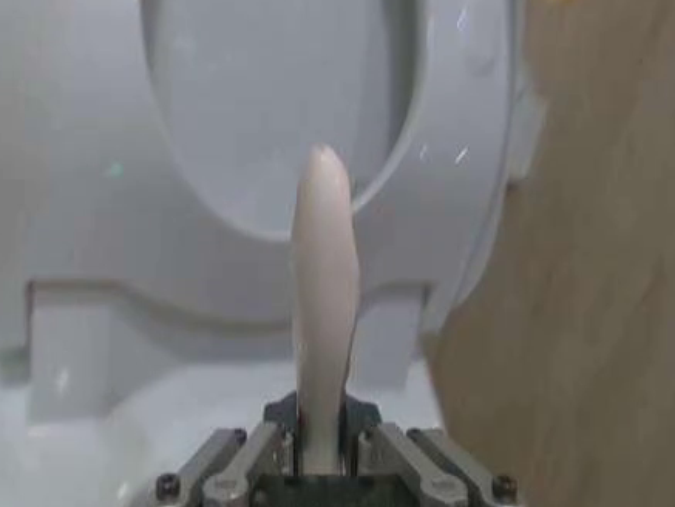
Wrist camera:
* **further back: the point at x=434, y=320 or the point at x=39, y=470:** The point at x=434, y=320
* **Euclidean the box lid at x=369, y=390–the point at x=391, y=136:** Not in this picture
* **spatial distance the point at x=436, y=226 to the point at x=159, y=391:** 24.1 cm
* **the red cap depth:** Not in frame
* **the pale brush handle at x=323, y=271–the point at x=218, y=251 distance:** 20.6 cm
